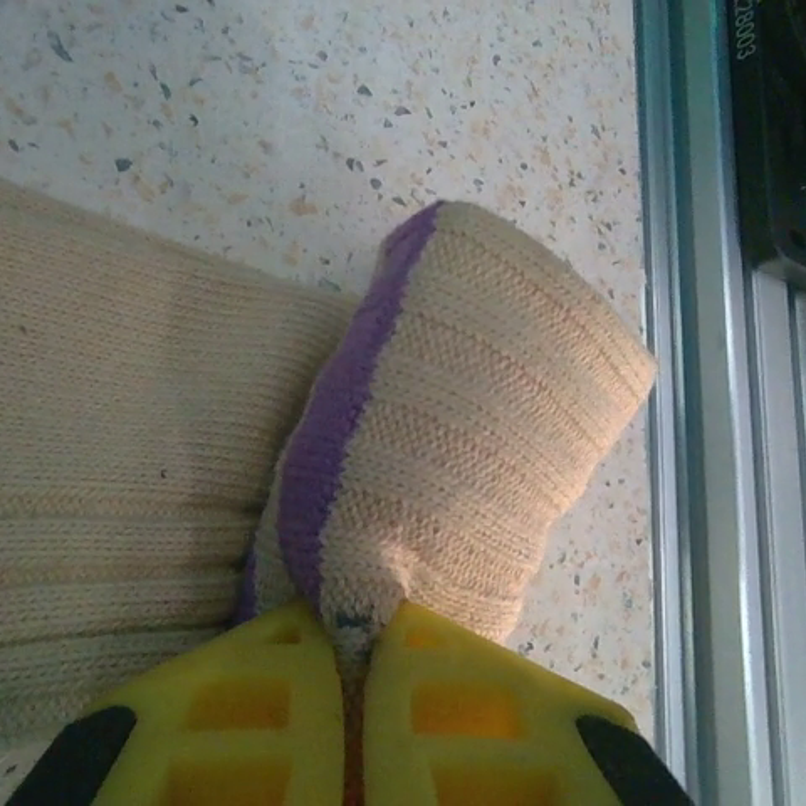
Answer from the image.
**Question:** Nearer to the end effector: the aluminium rail @ 696,422 or the beige sock @ 477,422?
**Answer:** The beige sock.

